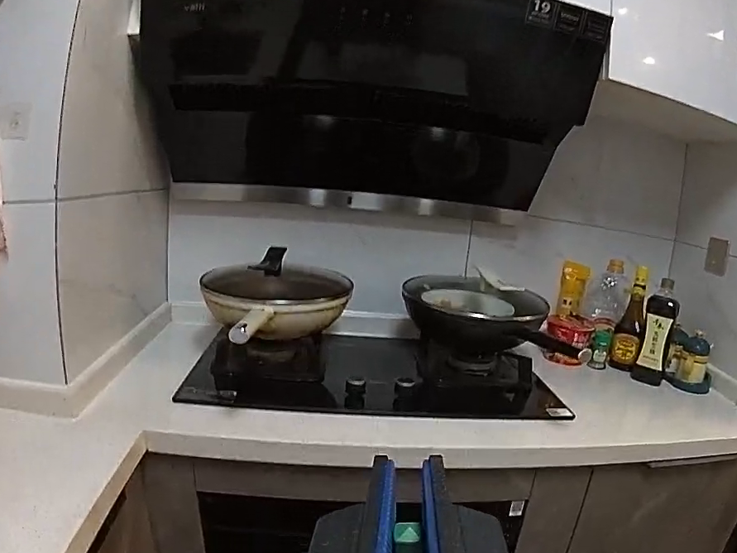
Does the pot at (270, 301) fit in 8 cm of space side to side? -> no
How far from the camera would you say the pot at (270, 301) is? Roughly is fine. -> Around 91 cm.
